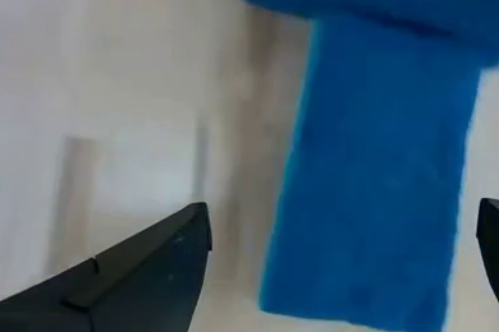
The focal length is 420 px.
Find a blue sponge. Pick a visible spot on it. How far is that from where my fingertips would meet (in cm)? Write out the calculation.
Where the fingertips would meet: at (353, 225), depth ≈ 10.9 cm
Blue sponge: at (361, 248), depth ≈ 14.2 cm
Forward = object depth - fingertip depth = 14.2 - 10.9 = 3.3 cm
Right of the fingertips ≈ 0.6 cm
Down from the fingertips ≈ 1.3 cm
Straight-line distance = √(forward² + right² + down²) = √(3.3² + 0.6² + 1.3²) = 3.6 cm
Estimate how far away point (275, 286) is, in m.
0.140
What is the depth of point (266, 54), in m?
0.154
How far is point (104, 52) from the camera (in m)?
0.144
